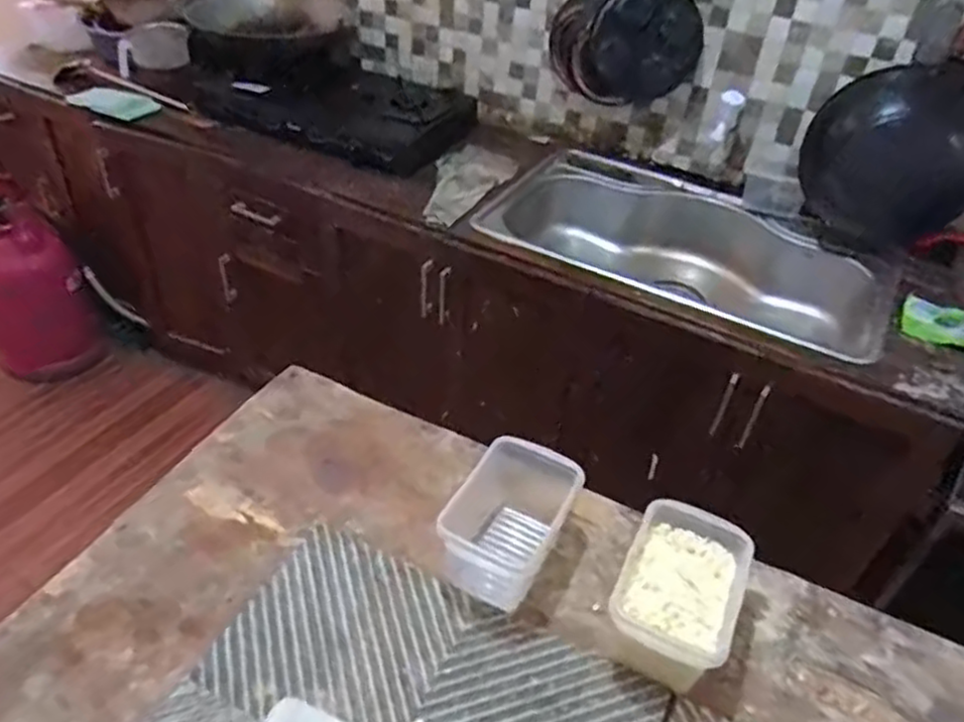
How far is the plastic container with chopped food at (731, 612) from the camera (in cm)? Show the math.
Opposite edges: (712, 513), (650, 675)
True span ≈ 16.8 cm
Apparent span = sqrt((712 - 650)^2 + (675 - 513)^2) = 173 px
Focal length ≈ 710 px
Distance = focal length * true span / apparent span = 710 * 16.8 / 173 = 68.9 cm
